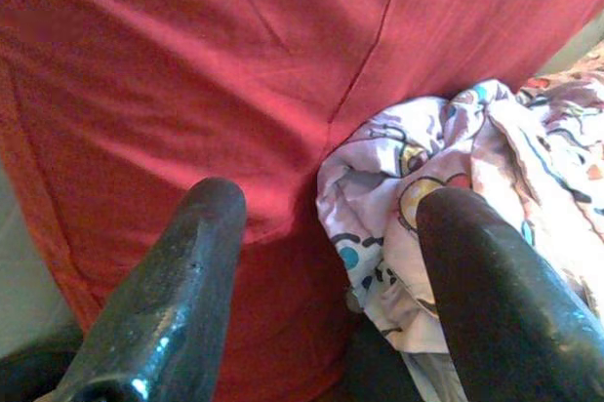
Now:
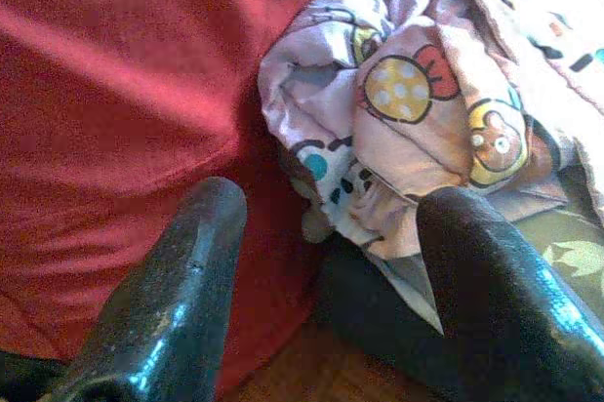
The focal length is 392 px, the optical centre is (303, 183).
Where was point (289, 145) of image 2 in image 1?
[331, 235]
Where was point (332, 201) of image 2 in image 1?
[362, 286]
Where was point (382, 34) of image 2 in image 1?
[430, 152]
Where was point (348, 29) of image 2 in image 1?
[398, 146]
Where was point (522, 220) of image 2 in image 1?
hidden
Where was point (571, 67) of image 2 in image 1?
[601, 211]
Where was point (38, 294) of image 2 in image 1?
hidden
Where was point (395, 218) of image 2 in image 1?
[410, 315]
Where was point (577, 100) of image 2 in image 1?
[596, 247]
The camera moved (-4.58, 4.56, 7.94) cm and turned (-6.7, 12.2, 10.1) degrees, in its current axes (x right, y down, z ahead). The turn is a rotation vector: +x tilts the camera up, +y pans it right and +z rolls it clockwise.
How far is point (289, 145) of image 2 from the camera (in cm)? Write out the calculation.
Match in image 1: (331, 235)
Lens distortion: small
With the camera's turn undone = (331, 235) rotated by (6.7, -12.2, -10.1) degrees = (252, 191)
Disparity in y = 191 - 145 = 46 px
Pixels from centre = 191 - 183 = 8 px
Depth = (focal length * move down - pixels from centre * move ahead) / disparity = (392 * 4.56 - 8 * 7.94) / 46 = (1787.52 - 63.52) / 46 = 1724 / 46 = 37.5 cm
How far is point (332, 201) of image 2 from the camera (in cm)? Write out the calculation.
Match in image 1: (362, 286)
Lens distortion: small
With the camera's turn undone = (362, 286) rotated by (6.7, -12.2, -10.1) degrees = (291, 233)
Disparity in x = 291 - 332 = -41 px
Pixels from centre = 291 - 303 = -12 px
Depth = (focal length * move right - pixels from centre * move ahead) / disparity = (392 * (-4.58) - (-12) * 7.94) / (-41) = (-1795.36 - (-95.28)) / (-41) = -1700.08 / (-41) = 41.5 cm
